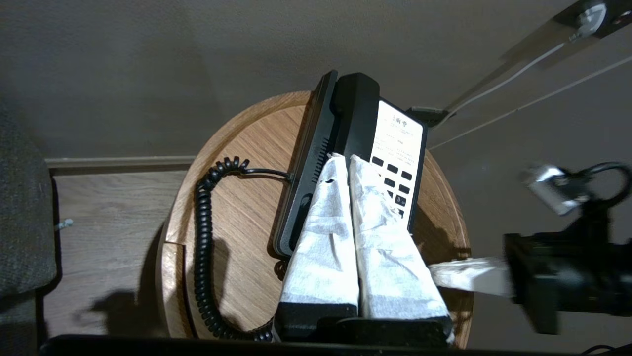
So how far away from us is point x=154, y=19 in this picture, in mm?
342 mm
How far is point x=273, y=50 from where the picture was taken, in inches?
17.3 in
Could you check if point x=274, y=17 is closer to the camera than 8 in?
nope
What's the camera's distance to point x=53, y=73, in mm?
387 mm
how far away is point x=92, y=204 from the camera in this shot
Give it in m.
0.785 m
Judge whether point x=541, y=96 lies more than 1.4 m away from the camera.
nope
